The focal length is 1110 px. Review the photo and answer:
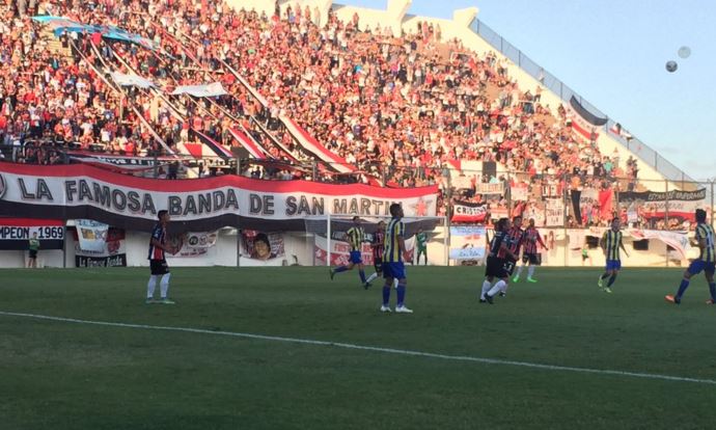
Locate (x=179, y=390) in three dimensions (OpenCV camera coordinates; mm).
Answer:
(-1611, 1574, 10008)

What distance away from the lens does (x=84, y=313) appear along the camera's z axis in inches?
731

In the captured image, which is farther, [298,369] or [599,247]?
[599,247]

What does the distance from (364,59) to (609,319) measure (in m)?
49.0

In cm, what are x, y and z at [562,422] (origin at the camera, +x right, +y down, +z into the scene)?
(159, 161, 865)

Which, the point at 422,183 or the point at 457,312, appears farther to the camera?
the point at 422,183

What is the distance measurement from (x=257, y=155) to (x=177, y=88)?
5.25m

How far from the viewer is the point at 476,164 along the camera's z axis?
60.1 meters

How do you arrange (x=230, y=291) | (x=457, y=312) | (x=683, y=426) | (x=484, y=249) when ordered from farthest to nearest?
(x=484, y=249), (x=230, y=291), (x=457, y=312), (x=683, y=426)

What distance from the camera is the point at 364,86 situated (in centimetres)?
6284

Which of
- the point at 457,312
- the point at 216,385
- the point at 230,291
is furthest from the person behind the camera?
the point at 230,291

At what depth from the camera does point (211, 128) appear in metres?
52.1

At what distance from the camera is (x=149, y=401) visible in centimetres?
938

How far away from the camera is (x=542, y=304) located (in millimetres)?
22703

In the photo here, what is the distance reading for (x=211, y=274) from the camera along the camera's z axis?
118 feet

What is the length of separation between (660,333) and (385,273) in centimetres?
535

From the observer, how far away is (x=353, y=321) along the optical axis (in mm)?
17641

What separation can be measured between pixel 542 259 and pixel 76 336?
42.8 metres

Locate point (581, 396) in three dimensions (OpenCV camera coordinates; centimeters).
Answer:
(199, 161, 990)

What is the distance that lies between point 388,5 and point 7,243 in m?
39.5

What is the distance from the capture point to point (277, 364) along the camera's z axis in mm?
11938

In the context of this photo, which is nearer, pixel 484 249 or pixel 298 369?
pixel 298 369

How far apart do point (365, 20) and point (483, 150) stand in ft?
49.2
